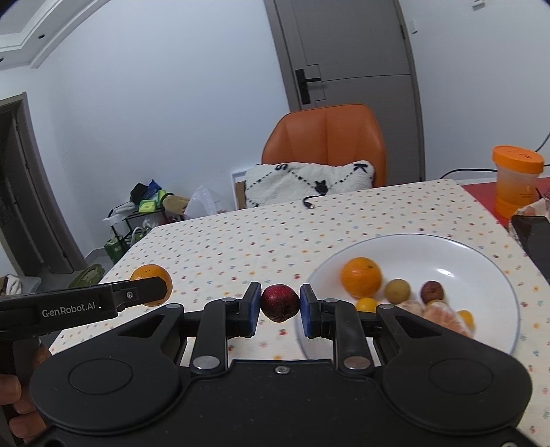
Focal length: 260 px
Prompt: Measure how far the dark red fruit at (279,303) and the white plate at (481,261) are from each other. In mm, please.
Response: 222

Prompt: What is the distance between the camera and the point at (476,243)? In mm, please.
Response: 276

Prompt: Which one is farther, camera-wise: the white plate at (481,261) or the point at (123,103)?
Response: point at (123,103)

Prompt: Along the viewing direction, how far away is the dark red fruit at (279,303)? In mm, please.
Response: 120

